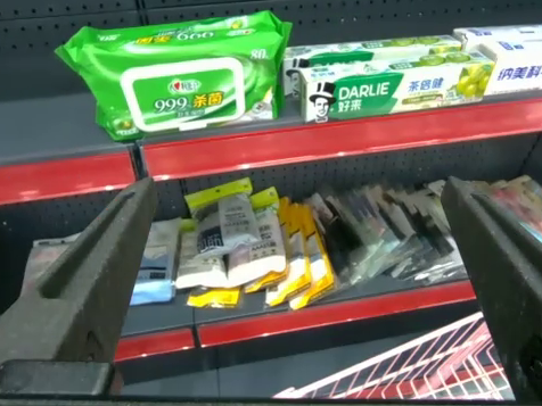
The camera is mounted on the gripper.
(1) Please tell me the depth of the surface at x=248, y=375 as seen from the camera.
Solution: I'd say 1.061 m.
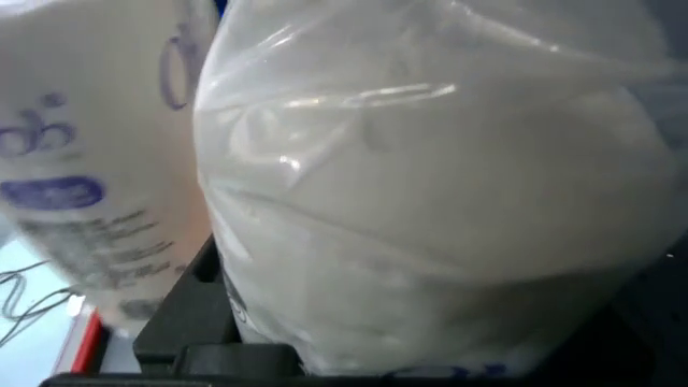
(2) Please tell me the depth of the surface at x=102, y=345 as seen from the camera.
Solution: I'd say 0.170 m.
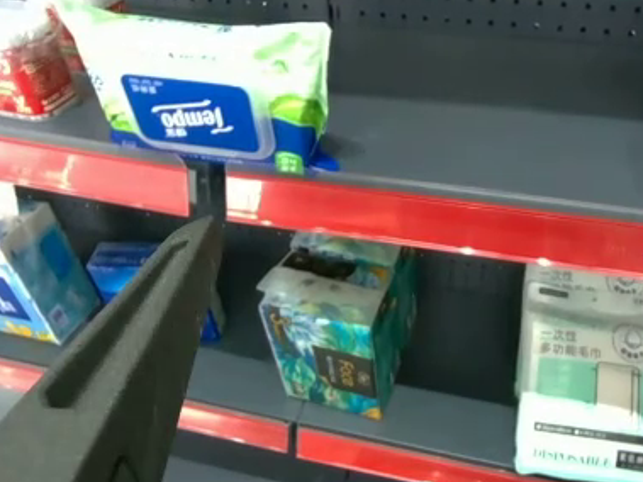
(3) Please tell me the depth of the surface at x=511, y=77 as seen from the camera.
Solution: I'd say 0.509 m.
